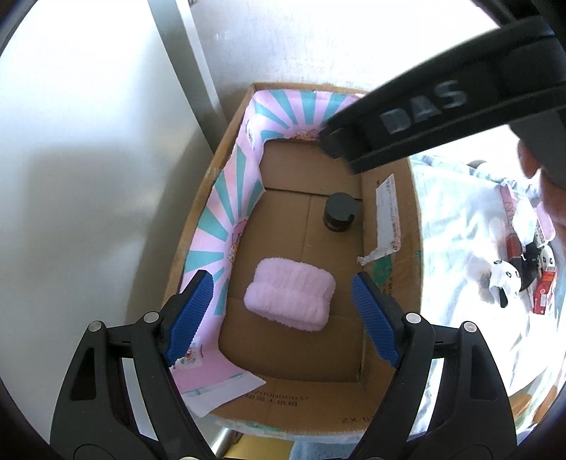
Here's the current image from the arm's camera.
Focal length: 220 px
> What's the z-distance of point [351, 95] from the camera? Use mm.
About 274 mm.
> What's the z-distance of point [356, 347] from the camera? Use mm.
About 238 mm.
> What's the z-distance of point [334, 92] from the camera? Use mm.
About 276 mm.
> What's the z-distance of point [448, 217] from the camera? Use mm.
About 283 mm.
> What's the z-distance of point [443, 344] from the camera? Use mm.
About 59 mm.
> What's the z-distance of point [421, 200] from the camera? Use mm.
About 295 mm.
